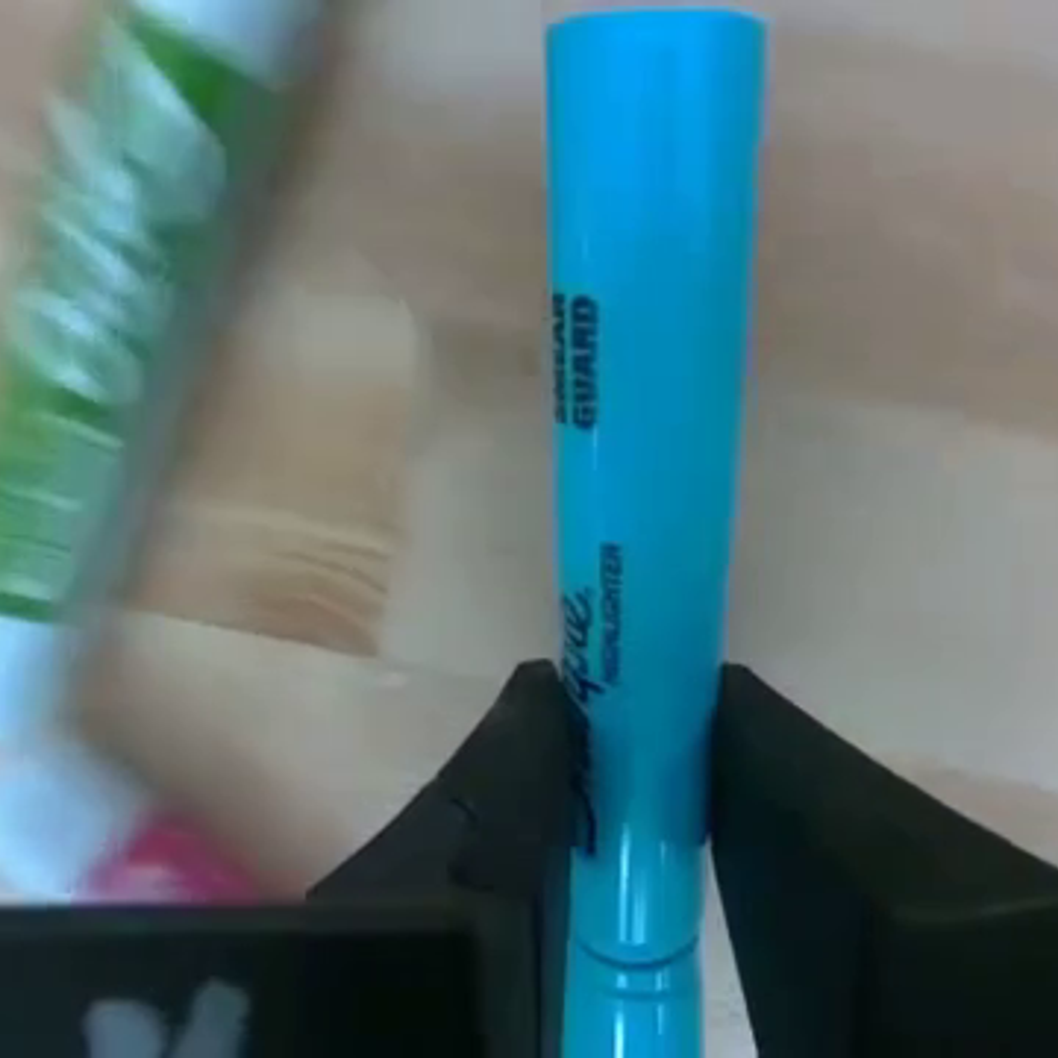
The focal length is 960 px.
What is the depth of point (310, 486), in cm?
10.6
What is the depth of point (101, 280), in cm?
8.7
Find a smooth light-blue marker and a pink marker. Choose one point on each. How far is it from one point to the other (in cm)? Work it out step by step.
Smooth light-blue marker: pixel (653, 72), depth ≈ 6.4 cm
Pink marker: pixel (48, 821), depth ≈ 11.6 cm
Gap in the image plane ≈ 9.5 cm
Depth gap = 11.6 − 6.4 = 5.2 cm
Total distance = √(gap in the image plane² + depth gap²) = √(9.5² + 5.2²) = 10.8 cm
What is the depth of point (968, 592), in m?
0.10
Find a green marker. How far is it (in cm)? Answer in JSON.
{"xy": [166, 127], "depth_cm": 8.3}
